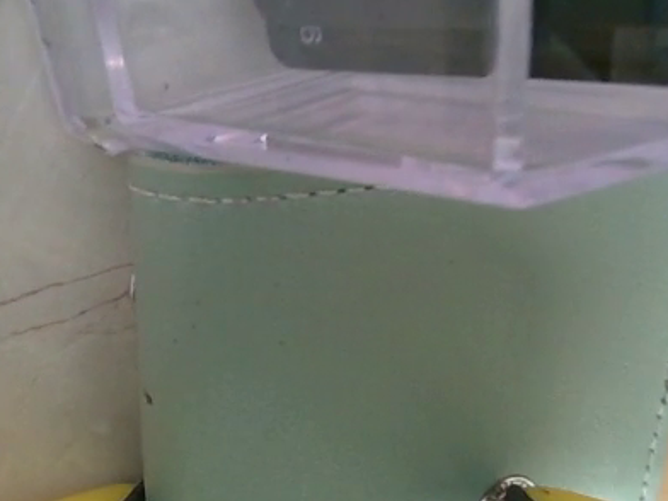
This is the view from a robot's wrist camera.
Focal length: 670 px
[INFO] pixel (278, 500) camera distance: 7.9 cm
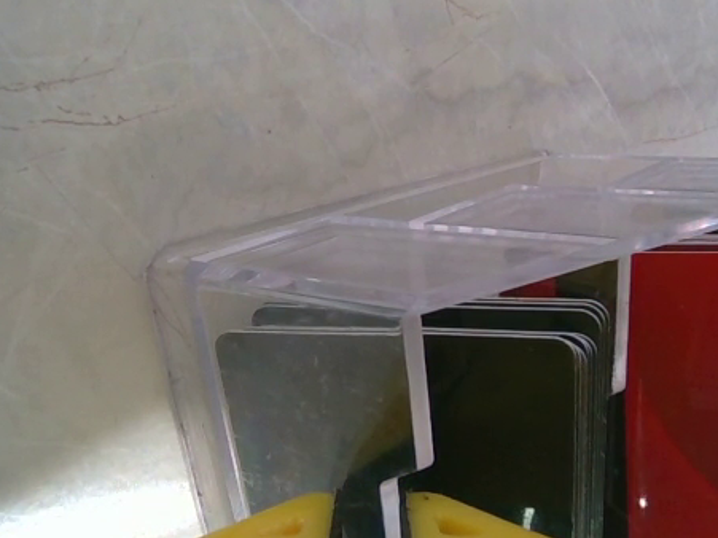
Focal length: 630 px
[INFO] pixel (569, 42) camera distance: 14.5 cm
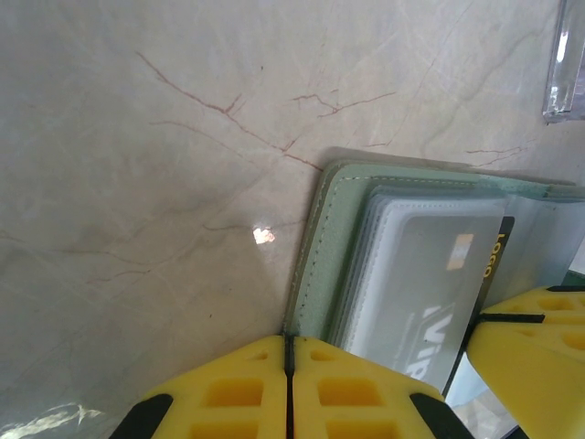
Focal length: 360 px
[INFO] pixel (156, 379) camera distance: 7.7 cm
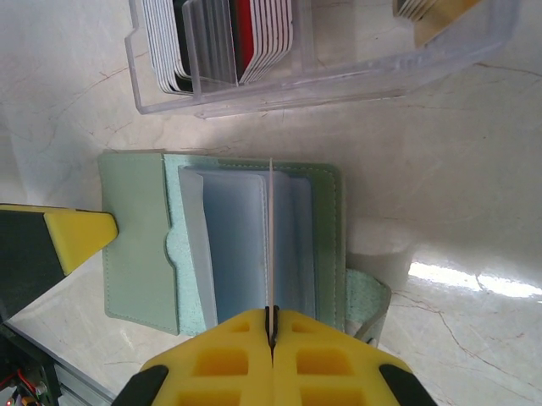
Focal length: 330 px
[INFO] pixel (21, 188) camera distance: 28.1 cm
